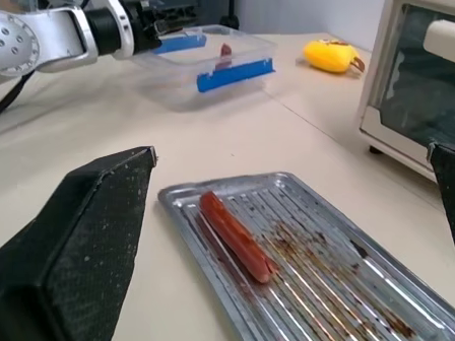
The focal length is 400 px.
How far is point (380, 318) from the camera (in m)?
0.26
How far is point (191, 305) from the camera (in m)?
0.25
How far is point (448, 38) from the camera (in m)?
0.33
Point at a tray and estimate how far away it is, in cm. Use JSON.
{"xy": [344, 315], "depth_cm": 25.9}
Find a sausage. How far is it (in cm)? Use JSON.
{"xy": [224, 223], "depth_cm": 30.0}
